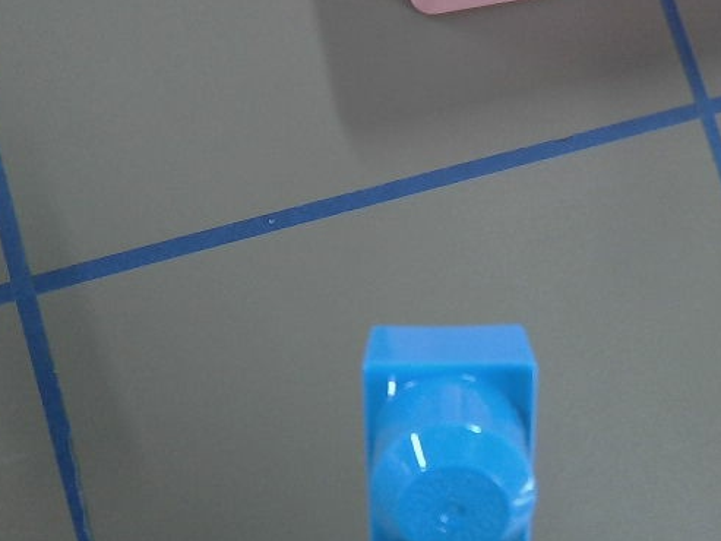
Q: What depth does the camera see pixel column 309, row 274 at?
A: 0.369 m
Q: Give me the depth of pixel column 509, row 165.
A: 0.387 m
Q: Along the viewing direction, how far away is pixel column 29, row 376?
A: 0.350 m
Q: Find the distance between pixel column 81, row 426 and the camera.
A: 0.350 m
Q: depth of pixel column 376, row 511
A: 0.135 m
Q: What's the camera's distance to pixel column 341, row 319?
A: 0.369 m
